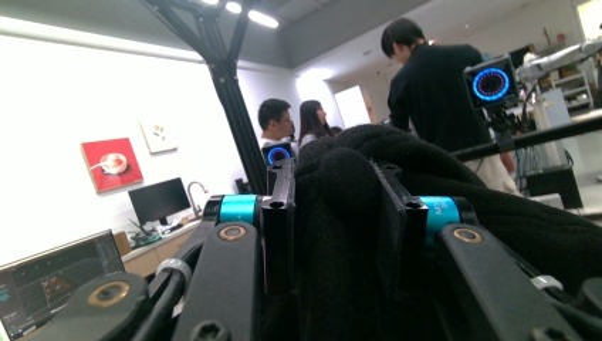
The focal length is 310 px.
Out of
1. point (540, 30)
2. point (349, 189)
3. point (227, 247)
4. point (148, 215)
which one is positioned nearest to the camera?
point (227, 247)

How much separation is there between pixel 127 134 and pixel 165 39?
150.5 centimetres

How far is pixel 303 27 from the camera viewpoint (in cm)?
594.1

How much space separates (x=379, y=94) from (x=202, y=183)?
4.135 meters

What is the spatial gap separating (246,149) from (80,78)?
2.639 meters

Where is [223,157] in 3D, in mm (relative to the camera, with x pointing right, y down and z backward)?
(-1079, -189, -4292)

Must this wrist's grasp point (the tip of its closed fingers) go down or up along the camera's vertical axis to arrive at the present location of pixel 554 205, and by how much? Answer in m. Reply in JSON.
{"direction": "down", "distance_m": 0.261}

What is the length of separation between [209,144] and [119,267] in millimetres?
2578

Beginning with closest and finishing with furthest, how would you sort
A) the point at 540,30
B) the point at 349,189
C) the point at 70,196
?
1. the point at 349,189
2. the point at 70,196
3. the point at 540,30

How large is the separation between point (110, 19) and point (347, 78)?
441.8 cm

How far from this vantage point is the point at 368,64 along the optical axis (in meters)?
6.350

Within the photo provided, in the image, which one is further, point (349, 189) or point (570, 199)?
point (570, 199)

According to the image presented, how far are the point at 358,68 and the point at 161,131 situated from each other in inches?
170.95

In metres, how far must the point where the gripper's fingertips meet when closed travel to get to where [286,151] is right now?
1.219

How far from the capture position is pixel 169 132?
3696 millimetres

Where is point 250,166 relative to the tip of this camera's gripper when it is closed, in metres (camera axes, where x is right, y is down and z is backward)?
(-0.250, -0.025, -1.352)

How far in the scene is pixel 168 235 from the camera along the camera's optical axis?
2.957 meters

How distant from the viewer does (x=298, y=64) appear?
19.981ft

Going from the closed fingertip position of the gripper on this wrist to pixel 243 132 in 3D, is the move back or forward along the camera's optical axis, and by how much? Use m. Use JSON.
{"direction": "forward", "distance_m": 1.338}

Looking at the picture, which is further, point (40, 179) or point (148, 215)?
point (148, 215)

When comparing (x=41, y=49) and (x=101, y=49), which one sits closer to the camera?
(x=41, y=49)

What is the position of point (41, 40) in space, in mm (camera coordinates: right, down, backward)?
(-2435, -1221, -2873)

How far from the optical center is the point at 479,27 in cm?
538.4

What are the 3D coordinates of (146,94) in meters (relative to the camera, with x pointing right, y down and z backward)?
(-1.810, -0.893, -3.600)

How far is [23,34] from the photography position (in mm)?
2751

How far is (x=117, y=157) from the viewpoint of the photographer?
312.5 cm

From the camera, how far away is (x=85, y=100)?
3.028 meters
